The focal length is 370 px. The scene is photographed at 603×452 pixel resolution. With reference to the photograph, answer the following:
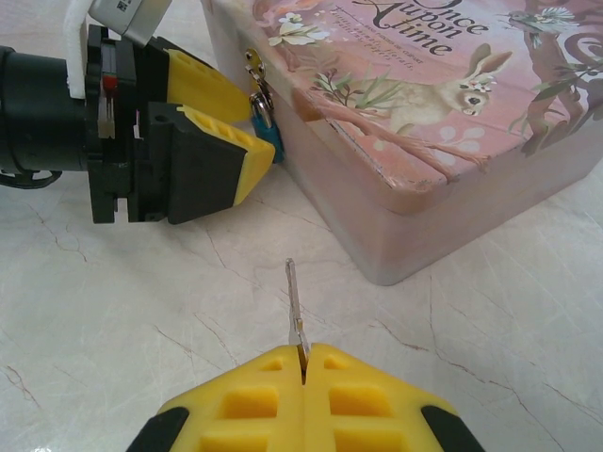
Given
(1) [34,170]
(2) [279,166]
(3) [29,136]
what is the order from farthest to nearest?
(2) [279,166] > (1) [34,170] > (3) [29,136]

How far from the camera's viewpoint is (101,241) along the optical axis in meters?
0.23

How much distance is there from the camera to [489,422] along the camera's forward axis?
16.4 centimetres

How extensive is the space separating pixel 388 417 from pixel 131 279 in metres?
0.19

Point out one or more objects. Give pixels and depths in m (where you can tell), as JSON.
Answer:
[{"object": "marble table", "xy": [113, 311], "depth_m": 0.207}, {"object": "key", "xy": [295, 306]}]

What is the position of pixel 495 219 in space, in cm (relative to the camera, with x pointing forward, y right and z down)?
(20.5, 11.0, -0.4)

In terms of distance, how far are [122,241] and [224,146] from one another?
0.10m

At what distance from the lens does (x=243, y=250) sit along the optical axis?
22.3 centimetres

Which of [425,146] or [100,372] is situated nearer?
[425,146]

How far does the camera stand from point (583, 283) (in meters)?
0.20

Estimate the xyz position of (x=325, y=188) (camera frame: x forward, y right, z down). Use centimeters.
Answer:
(20.3, 1.6, -2.1)

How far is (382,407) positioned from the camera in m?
0.07

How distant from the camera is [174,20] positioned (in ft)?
1.29

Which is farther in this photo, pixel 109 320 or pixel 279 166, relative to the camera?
pixel 279 166

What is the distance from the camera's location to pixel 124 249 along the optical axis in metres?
0.23

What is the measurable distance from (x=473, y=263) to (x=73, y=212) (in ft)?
0.84

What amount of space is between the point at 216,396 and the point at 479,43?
7.74 inches

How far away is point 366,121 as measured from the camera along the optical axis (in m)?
0.15
